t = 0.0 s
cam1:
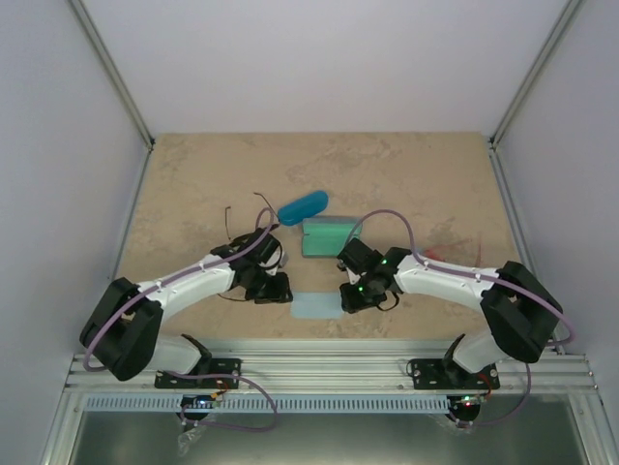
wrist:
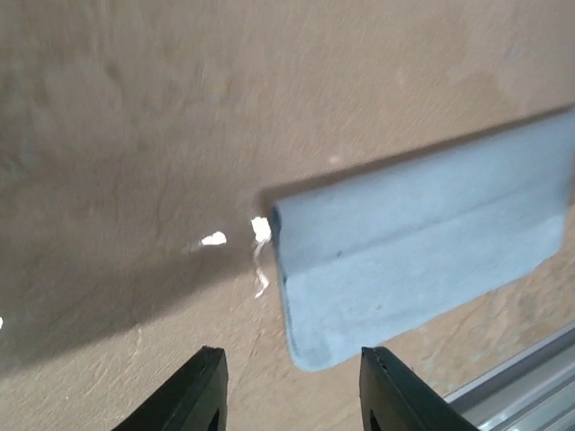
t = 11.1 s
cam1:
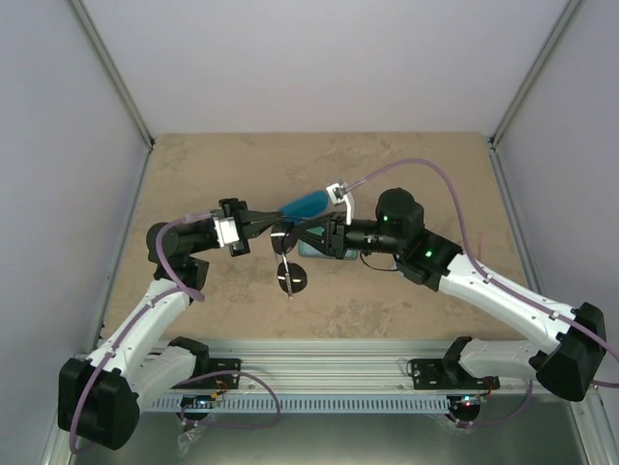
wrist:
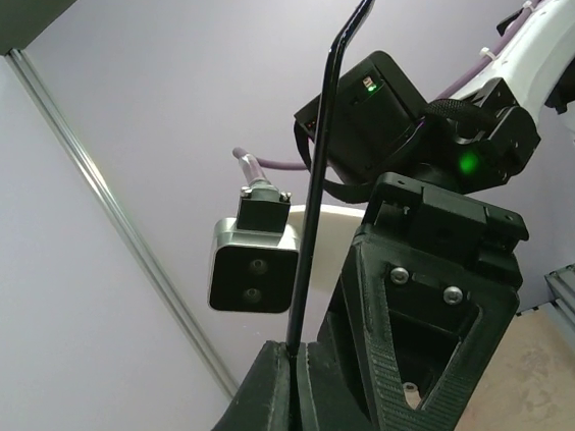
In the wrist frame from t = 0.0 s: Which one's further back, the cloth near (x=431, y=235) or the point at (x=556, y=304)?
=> point at (x=556, y=304)
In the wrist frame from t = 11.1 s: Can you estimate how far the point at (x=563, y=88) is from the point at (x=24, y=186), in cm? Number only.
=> 85.3
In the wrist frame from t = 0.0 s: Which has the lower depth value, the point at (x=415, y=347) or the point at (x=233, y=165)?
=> point at (x=233, y=165)
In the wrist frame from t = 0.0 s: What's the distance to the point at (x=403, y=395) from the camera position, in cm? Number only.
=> 6.7
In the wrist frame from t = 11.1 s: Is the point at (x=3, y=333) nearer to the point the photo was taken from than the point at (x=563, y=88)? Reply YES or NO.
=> NO
